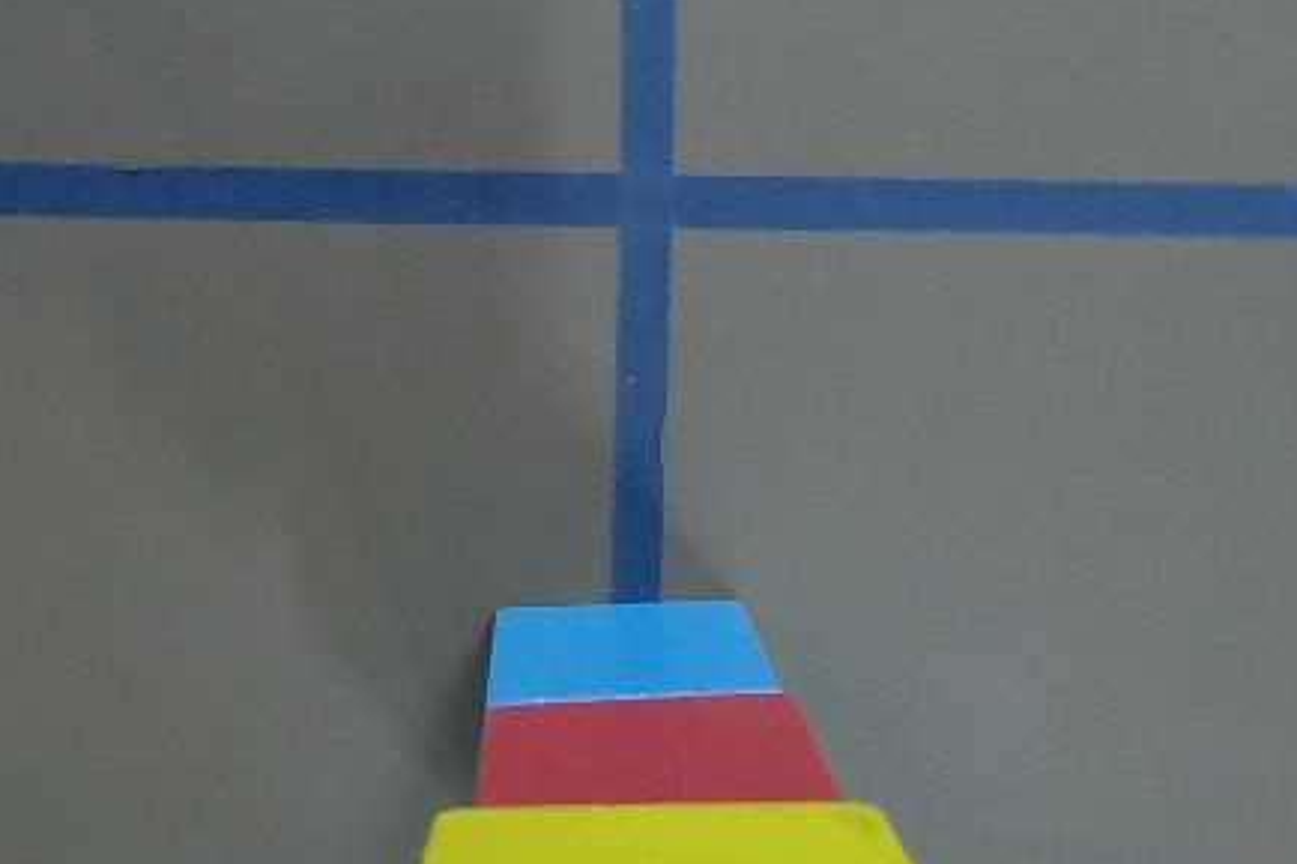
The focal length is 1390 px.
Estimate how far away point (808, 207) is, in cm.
25.9
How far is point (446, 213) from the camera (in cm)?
25.9
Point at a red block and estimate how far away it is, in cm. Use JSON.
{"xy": [658, 748], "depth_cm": 20.2}
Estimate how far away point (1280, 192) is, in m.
0.260
